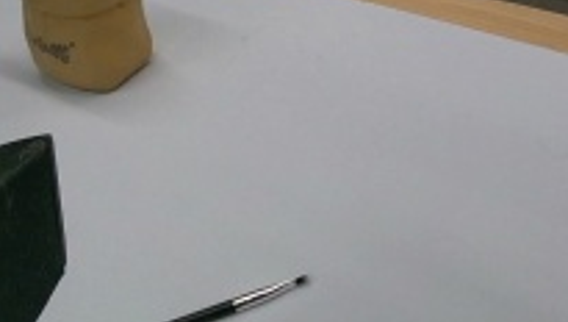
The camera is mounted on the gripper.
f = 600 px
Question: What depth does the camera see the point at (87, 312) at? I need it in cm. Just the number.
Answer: 27.3

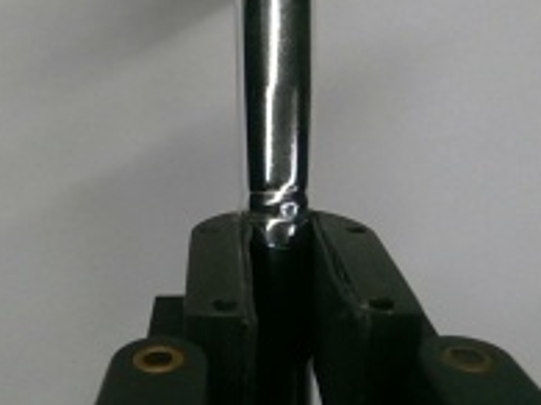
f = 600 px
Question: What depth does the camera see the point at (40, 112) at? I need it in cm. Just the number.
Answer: 17.3

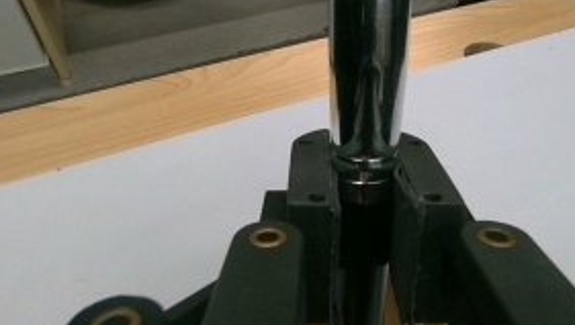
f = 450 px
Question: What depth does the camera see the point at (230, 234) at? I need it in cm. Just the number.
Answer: 23.7

